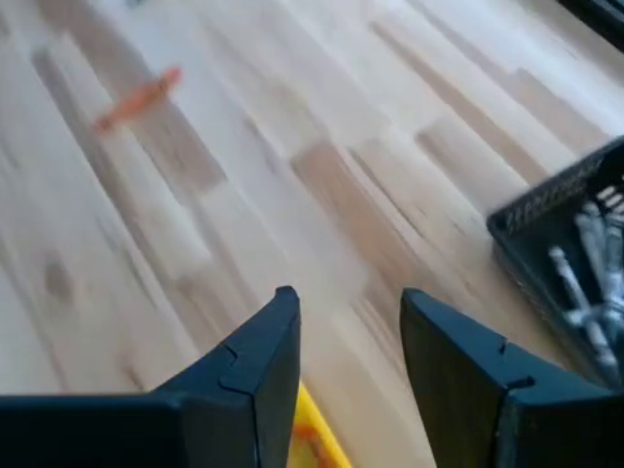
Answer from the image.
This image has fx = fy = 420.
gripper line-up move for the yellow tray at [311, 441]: 0.6 inches left; 6.3 inches down
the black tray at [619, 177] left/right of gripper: right
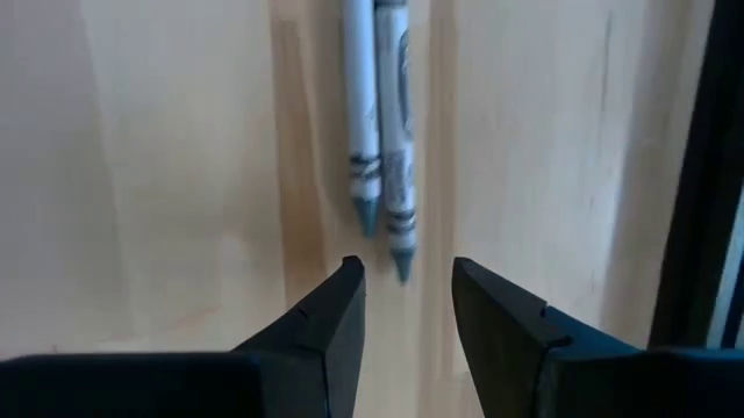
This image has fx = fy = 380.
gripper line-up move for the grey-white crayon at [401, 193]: 0.2 inches left; 0.9 inches up
